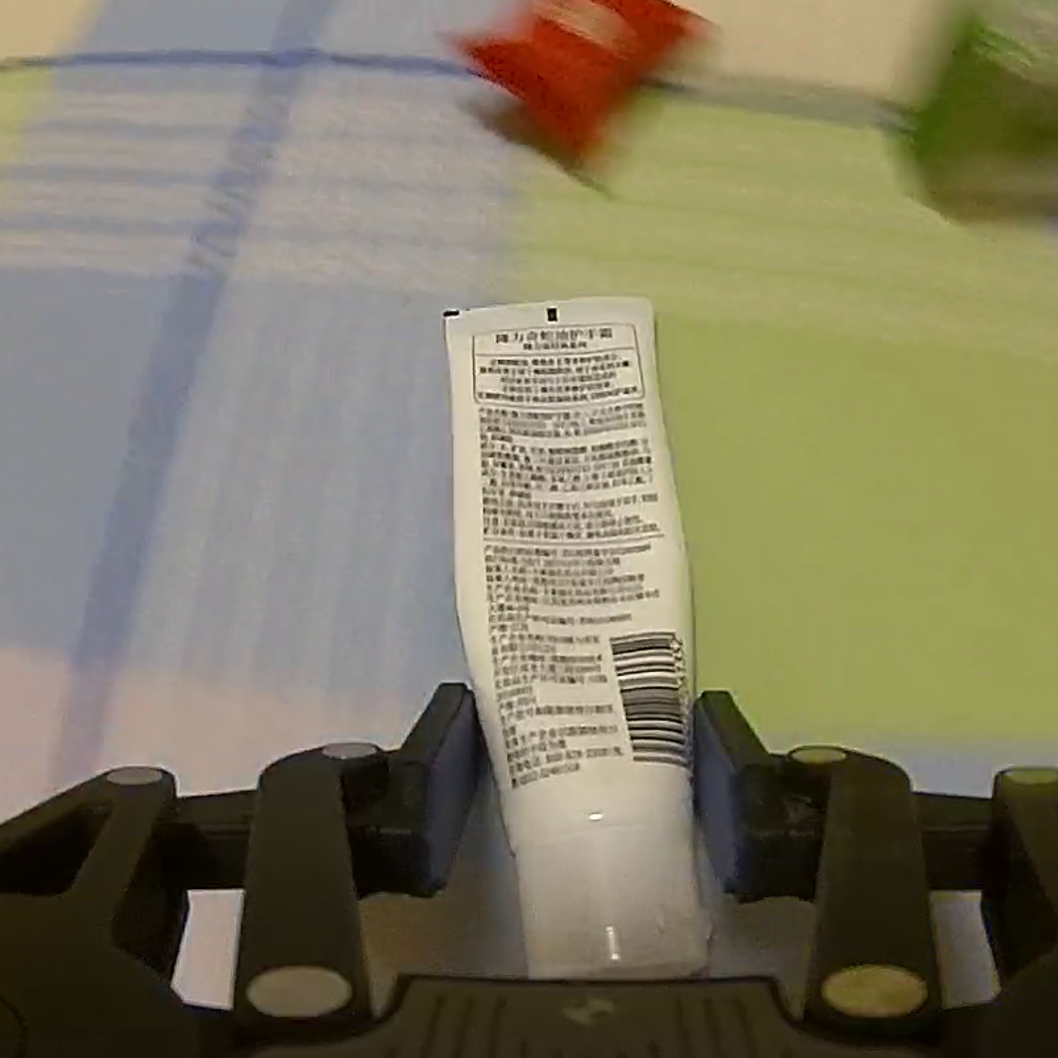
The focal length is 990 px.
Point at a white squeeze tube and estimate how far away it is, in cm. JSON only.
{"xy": [564, 513], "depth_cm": 17.6}
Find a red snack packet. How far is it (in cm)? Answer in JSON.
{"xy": [586, 37], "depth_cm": 23.1}
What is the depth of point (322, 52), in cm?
25.4
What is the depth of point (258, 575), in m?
0.185
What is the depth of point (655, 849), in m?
0.146
